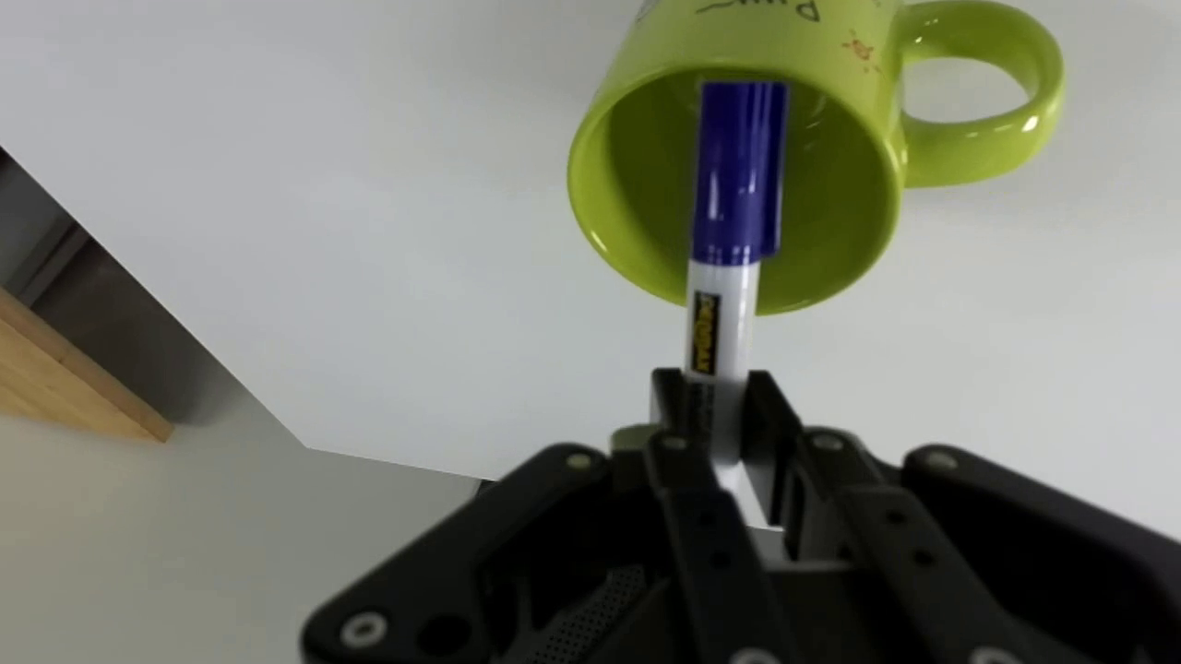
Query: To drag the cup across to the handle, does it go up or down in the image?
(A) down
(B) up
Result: A
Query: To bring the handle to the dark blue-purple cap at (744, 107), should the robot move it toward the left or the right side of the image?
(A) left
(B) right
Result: A
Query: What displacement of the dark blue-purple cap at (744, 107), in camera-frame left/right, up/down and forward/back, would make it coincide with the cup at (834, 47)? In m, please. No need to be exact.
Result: right: 0.02 m, then up: 0.01 m, then back: 0.00 m
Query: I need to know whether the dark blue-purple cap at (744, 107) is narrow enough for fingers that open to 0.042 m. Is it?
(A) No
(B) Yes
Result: B
